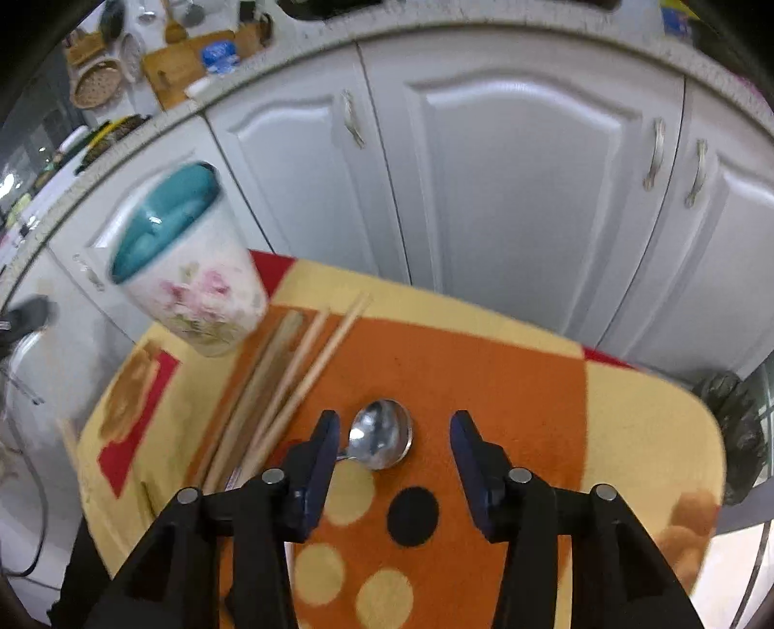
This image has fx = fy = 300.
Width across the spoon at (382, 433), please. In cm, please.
About 3.4 cm

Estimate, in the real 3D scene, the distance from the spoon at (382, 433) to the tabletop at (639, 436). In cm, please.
About 16.2 cm

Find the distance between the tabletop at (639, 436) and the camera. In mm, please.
About 132 mm

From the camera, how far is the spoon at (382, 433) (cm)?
About 14.9 cm

